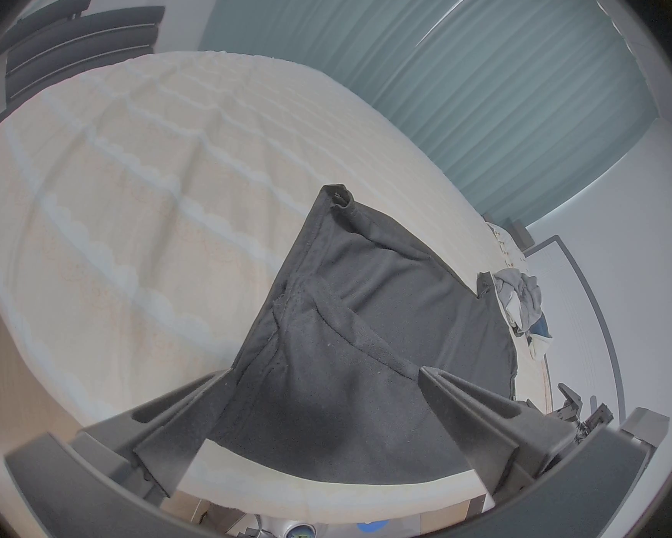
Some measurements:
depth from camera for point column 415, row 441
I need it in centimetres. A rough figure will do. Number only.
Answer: 15
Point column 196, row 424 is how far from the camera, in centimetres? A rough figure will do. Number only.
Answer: 5
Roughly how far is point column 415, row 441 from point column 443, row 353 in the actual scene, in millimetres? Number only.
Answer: 113
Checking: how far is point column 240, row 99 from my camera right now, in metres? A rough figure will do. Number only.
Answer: 0.25
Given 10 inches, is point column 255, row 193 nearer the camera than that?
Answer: Yes.
